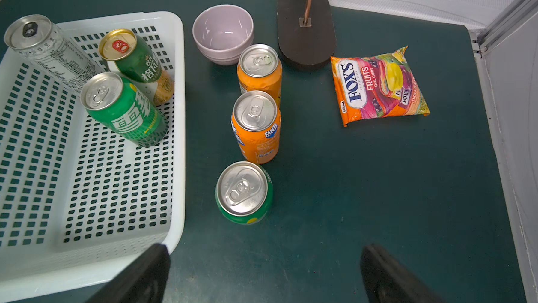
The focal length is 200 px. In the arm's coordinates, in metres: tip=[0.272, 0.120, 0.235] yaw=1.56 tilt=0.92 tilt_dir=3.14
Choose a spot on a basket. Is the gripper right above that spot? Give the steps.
Basket: at (78, 197)
Spot straight below the gripper: (262, 251)
Offset right in the image: about -0.301 m
Offset up in the image: about 0.070 m
Image right, in the arm's axes = (cos(yaw), sin(yaw)) = (cos(1.56), sin(1.56)) = (0.011, 1.000)
Image up, in the arm's axes = (-sin(yaw), cos(yaw)) = (-1.000, 0.011)
Move = offset right * image right + offset up * image up = -0.301 * (0.011, 1.000) + 0.070 * (-1.000, 0.011) = (-0.073, -0.300) m
Goal = tip + move = (0.272, 0.120) + (-0.073, -0.300) = (0.199, -0.180) m
Distance to move = sqrt((-0.073)^2 + (-0.300)^2) = 0.309 m
Lined up (within 0.02 m)? 0.309 >= 0.02, so no
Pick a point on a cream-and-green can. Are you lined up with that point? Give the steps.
Cream-and-green can: at (244, 189)
Spot straight below the gripper: (262, 251)
Offset right in the image: about -0.020 m
Offset up in the image: about 0.059 m
Image right, in the arm's axes = (cos(yaw), sin(yaw)) = (cos(1.56), sin(1.56)) = (0.011, 1.000)
Image up, in the arm's axes = (-sin(yaw), cos(yaw)) = (-1.000, 0.011)
Move = offset right * image right + offset up * image up = -0.020 * (0.011, 1.000) + 0.059 * (-1.000, 0.011) = (-0.059, -0.019) m
Goal = tip + move = (0.272, 0.120) + (-0.059, -0.019) = (0.213, 0.101) m
Distance to move = sqrt((-0.059)^2 + (-0.019)^2) = 0.062 m
Lined up (within 0.02 m)? 0.062 >= 0.02, so no
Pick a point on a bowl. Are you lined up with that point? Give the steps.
Bowl: at (224, 24)
Spot straight below the gripper: (262, 251)
Offset right in the image: about -0.081 m
Offset up in the image: about 0.403 m
Image right, in the arm's axes = (cos(yaw), sin(yaw)) = (cos(1.56), sin(1.56)) = (0.011, 1.000)
Image up, in the arm's axes = (-sin(yaw), cos(yaw)) = (-1.000, 0.011)
Move = offset right * image right + offset up * image up = -0.081 * (0.011, 1.000) + 0.403 * (-1.000, 0.011) = (-0.404, -0.077) m
Goal = tip + move = (0.272, 0.120) + (-0.404, -0.077) = (-0.132, 0.043) m
Distance to move = sqrt((-0.404)^2 + (-0.077)^2) = 0.411 m
Lined up (within 0.02 m)? 0.411 >= 0.02, so no
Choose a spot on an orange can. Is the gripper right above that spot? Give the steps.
Orange can: at (256, 118)
Spot straight below the gripper: (262, 251)
Offset right in the image: about -0.008 m
Offset up in the image: about 0.143 m
Image right, in the arm's axes = (cos(yaw), sin(yaw)) = (cos(1.56), sin(1.56)) = (0.011, 1.000)
Image up, in the arm's axes = (-sin(yaw), cos(yaw)) = (-1.000, 0.011)
Move = offset right * image right + offset up * image up = -0.008 * (0.011, 1.000) + 0.143 * (-1.000, 0.011) = (-0.143, -0.006) m
Goal = tip + move = (0.272, 0.120) + (-0.143, -0.006) = (0.129, 0.114) m
Distance to move = sqrt((-0.143)^2 + (-0.006)^2) = 0.143 m
Lined up (within 0.02 m)? 0.143 >= 0.02, so no
